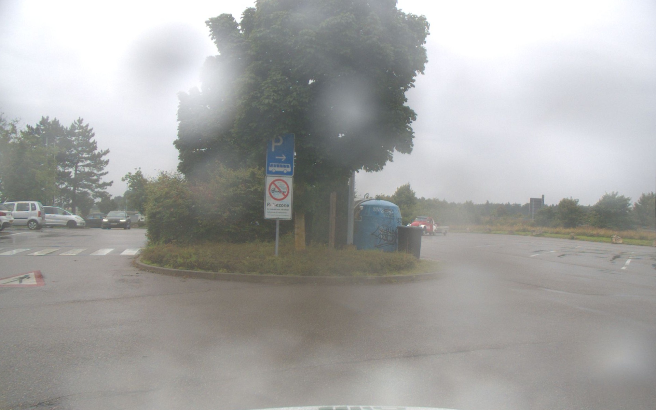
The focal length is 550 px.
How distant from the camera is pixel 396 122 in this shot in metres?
11.5

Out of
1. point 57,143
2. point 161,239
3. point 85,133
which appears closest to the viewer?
point 161,239

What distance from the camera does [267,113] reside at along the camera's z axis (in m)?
11.5

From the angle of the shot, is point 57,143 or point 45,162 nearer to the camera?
point 45,162

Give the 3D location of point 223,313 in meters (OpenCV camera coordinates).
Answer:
(-1.52, 1.47, 7.62)

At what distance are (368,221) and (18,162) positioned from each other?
43591 millimetres

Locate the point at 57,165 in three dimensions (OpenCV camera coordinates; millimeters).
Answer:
(-28585, -3617, 57134)

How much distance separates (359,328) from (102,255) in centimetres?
1121

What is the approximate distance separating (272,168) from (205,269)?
2.49 m

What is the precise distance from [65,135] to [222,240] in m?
58.6

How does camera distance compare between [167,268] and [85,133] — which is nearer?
[167,268]

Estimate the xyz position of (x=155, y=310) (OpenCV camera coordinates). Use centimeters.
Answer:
(-251, 147, 780)

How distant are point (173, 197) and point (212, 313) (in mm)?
8448

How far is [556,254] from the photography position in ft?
78.6

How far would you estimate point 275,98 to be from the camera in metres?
11.5

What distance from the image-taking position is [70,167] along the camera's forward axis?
64009 mm

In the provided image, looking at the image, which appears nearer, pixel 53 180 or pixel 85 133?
pixel 53 180

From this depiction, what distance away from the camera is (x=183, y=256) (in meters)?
12.2

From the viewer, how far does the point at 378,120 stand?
37.0 feet

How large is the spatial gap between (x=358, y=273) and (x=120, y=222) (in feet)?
122

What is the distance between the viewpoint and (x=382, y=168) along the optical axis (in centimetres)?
1321

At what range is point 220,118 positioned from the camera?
846 inches

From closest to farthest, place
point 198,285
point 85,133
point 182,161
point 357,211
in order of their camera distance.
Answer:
point 198,285 < point 357,211 < point 182,161 < point 85,133
